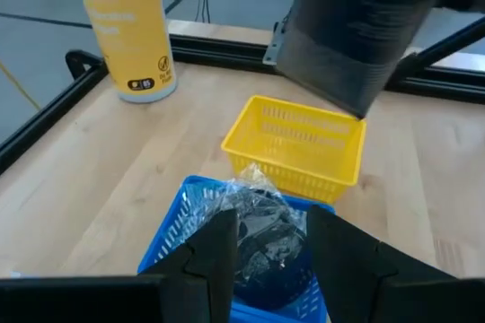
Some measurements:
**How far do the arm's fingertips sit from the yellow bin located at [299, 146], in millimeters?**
302 millimeters.

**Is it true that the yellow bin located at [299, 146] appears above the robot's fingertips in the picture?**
Yes.

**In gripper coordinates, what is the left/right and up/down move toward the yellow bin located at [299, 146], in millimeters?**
66 millimeters right, then 58 millimeters down.

